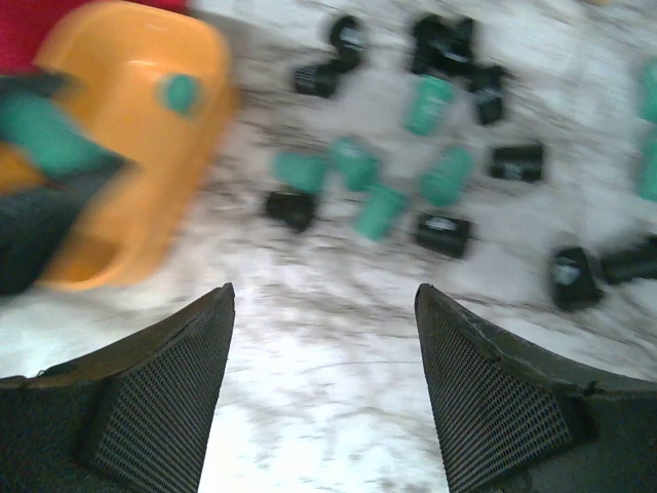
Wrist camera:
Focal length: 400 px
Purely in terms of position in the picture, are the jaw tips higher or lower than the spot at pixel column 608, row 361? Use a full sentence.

The jaw tips are higher in the picture.

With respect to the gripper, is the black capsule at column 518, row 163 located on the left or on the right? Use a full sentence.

The black capsule at column 518, row 163 is positioned to the gripper's right.

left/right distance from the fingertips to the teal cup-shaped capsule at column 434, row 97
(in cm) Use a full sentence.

Measured left/right from the fingertips, the teal cup-shaped capsule at column 434, row 97 sits 9.0 centimeters right.

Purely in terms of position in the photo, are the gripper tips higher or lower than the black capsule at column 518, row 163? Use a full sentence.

The gripper tips are lower in the photo.

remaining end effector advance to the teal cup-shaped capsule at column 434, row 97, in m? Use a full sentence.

Ignoring sideways offset, the teal cup-shaped capsule at column 434, row 97 is ahead of the fingertips along the approach axis by 0.224 meters.

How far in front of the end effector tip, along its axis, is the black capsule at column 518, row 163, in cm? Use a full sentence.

Ignoring sideways offset, the black capsule at column 518, row 163 is ahead of the fingertips along the approach axis by 16.6 centimeters.

